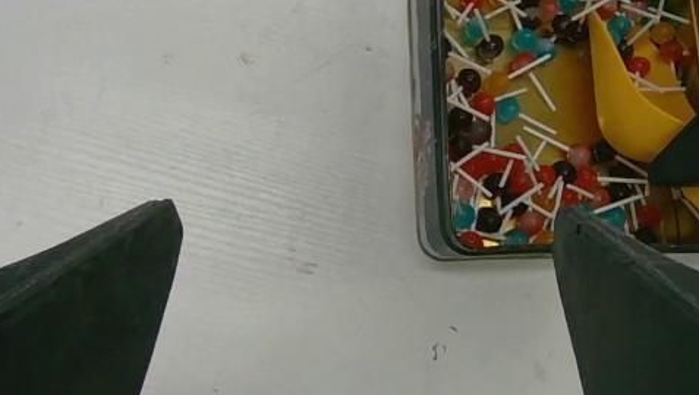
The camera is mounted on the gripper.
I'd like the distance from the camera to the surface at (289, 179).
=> 34.6cm
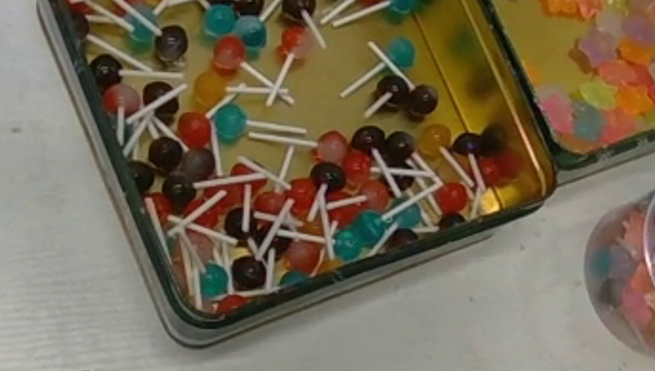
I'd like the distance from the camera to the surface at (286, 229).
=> 34.6cm
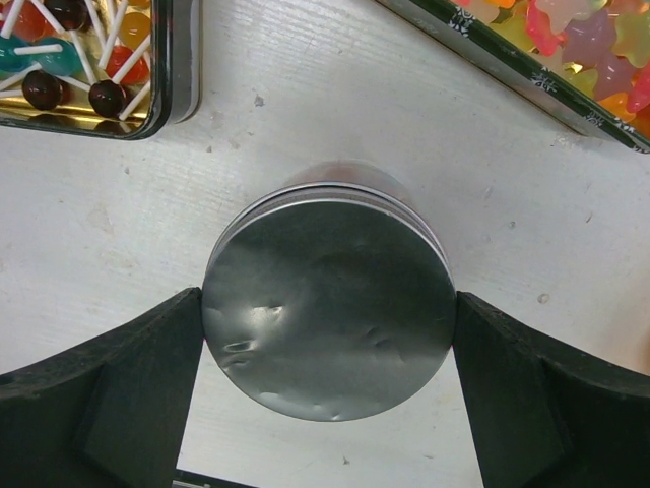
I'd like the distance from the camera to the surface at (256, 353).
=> 14.2cm
